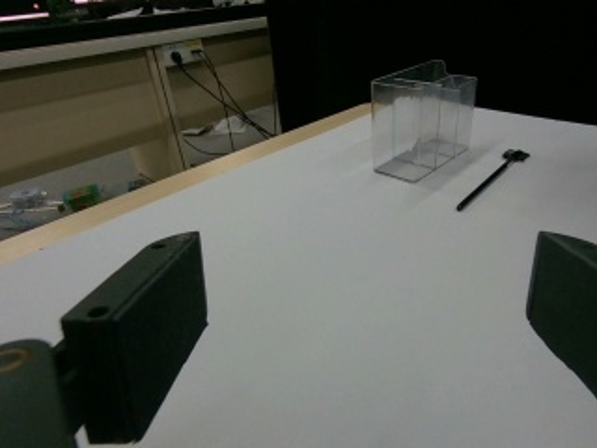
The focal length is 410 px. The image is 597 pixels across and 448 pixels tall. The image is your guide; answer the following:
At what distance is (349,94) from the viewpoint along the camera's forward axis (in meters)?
1.403

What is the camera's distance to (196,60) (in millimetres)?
1640

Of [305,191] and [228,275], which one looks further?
[305,191]

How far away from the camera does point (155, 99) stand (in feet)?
5.425

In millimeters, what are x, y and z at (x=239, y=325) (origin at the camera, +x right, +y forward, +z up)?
(-39, 275, -68)

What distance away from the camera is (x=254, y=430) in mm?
209

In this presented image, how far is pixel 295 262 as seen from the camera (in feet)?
1.081

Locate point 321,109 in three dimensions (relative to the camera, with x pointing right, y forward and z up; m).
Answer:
(0.092, 1.535, 0.437)

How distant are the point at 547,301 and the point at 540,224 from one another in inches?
11.49

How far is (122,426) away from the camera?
66 millimetres

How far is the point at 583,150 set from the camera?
0.462 metres

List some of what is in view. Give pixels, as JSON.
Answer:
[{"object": "clear organizer", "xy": [422, 120]}]

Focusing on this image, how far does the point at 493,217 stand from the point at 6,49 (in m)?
1.521

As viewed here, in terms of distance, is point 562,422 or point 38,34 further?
point 38,34

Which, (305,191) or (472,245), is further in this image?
(305,191)

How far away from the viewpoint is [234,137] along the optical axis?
6.387ft

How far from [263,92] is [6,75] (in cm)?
94.2

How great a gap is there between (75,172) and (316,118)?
1.344m
